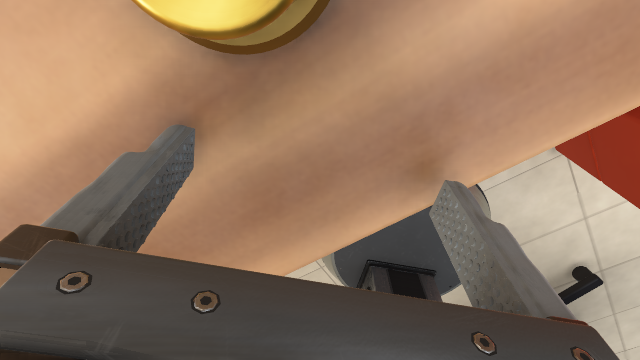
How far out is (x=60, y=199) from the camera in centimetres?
17.8

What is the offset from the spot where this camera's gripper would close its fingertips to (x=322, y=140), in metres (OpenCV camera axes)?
(0.001, -0.016, 0.009)

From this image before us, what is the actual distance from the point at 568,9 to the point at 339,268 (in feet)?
3.325

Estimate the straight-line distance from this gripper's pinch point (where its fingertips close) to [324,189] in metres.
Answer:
0.024

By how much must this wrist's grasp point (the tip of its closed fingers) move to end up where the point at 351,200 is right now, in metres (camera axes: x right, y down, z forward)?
(0.016, 0.014, 0.026)

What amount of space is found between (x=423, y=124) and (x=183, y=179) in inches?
4.26

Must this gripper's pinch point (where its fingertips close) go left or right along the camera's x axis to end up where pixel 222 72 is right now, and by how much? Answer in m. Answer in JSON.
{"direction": "left", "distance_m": 0.042}

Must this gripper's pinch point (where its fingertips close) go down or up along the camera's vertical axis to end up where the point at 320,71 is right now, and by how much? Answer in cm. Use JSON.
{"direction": "up", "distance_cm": 4.4}

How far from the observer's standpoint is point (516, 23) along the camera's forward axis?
136mm

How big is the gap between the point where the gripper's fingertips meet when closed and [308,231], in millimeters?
48

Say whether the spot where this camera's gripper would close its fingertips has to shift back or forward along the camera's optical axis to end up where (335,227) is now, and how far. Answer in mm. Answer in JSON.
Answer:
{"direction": "forward", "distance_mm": 35}

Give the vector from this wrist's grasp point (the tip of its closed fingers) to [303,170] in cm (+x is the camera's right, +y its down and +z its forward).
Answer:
(-0.8, -0.2, 1.7)

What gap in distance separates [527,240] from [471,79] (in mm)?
1461

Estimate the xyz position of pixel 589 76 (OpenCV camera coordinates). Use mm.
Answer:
(116, -45, 147)

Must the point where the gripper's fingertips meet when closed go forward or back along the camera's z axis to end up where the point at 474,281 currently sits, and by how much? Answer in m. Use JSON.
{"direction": "back", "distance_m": 0.034}

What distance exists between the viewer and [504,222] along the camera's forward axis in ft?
4.311

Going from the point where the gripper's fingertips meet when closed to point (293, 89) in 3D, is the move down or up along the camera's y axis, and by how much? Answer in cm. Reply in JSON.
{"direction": "up", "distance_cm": 3.7}

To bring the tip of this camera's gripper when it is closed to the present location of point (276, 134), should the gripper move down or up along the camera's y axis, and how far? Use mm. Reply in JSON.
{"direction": "up", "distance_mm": 19}

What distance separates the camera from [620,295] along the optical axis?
1523 millimetres

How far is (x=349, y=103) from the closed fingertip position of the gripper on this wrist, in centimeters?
3.4
